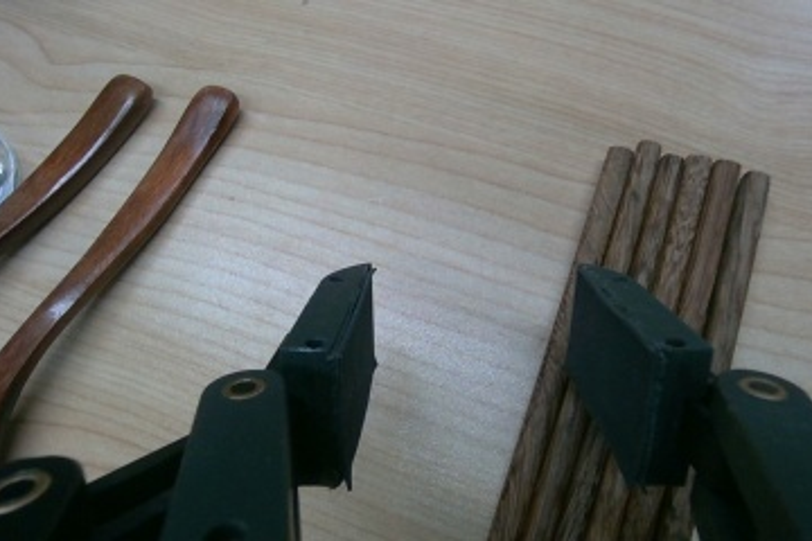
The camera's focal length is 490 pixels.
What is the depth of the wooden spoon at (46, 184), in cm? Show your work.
Physical size ≈ 1.3 cm
Opposite edges: (33, 172), (64, 201)
Size in the image = √((64 − 33)² + (201 − 172)²) = 42 px
Distance = focal length × physical size ÷ size in the image = 490 × 1.3 ÷ 42 = 15.2 cm
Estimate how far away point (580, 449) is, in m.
0.11
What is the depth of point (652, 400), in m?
0.07
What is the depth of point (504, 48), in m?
0.17
